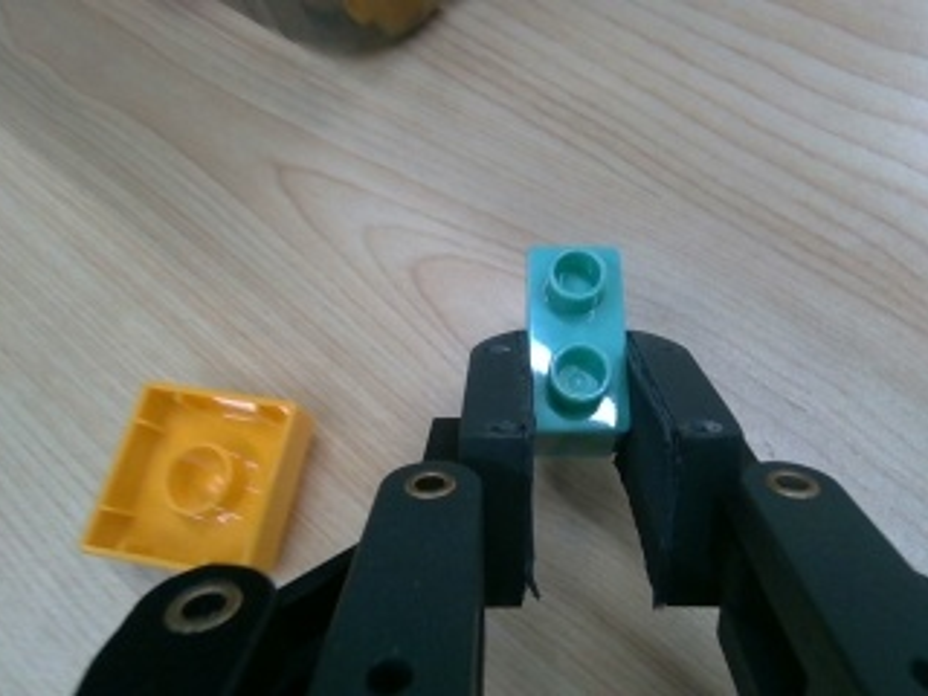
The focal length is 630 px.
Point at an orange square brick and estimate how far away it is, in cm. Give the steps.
Location: (201, 477)
Endpoints: (114, 462), (296, 499)
Span in the image = sqrt((296 - 114)^2 + (499 - 462)^2) = 186 px
True span: about 3.3 cm
Distance = focal length * true span / span in the image = 630 * 3.3 / 186 = 11.2 cm
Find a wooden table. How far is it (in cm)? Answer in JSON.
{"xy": [807, 218], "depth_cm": 13.5}
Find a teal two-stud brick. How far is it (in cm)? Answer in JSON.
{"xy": [575, 349], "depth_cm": 8.9}
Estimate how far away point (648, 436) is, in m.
0.082
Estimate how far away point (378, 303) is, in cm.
13.7
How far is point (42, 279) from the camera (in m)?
0.148
